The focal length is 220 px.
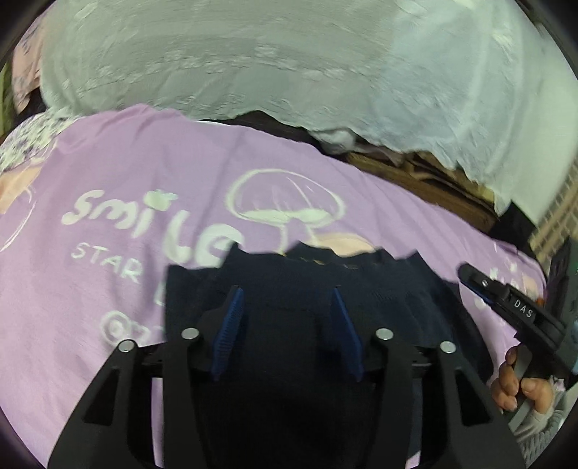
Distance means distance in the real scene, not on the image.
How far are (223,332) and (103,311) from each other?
115 millimetres

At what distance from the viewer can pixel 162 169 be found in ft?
0.845

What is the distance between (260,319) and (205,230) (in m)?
0.117

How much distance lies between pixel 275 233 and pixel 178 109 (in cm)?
45.3

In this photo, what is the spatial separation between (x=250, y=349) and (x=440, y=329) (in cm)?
19.8

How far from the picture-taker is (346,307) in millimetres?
99

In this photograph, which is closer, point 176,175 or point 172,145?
point 176,175

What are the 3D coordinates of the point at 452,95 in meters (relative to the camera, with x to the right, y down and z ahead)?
(0.420, -0.359, 0.354)

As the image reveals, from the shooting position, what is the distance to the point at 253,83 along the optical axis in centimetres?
42.4

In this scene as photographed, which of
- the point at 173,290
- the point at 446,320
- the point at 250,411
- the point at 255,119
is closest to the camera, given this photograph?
the point at 250,411

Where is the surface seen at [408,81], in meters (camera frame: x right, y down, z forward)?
(0.288, -0.368, 0.369)

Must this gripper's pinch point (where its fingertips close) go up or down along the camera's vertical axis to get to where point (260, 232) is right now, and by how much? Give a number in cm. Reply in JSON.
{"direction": "up", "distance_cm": 4.0}

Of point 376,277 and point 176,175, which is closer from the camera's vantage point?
point 376,277

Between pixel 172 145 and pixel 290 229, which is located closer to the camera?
pixel 290 229

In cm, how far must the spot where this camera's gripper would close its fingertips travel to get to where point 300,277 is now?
6.5

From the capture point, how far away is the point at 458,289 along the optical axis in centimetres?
24.3

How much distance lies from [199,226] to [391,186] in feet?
1.121

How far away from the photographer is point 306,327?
15.5 centimetres

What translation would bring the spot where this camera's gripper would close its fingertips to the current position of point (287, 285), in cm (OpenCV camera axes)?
(0.1, 0.6, 5.2)

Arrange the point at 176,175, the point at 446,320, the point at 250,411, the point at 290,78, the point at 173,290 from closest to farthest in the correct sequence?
1. the point at 250,411
2. the point at 173,290
3. the point at 446,320
4. the point at 176,175
5. the point at 290,78

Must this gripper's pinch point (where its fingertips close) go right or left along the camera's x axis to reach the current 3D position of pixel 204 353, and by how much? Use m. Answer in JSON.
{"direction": "left", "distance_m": 0.029}

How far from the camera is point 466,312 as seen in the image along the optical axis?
0.622 feet

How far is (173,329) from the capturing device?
0.400ft

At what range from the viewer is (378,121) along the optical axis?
448 millimetres

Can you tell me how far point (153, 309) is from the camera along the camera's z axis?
0.468 ft

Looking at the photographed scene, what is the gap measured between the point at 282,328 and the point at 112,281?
0.460ft

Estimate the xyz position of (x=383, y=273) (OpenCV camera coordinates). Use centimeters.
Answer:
(10.8, 4.1, 22.9)
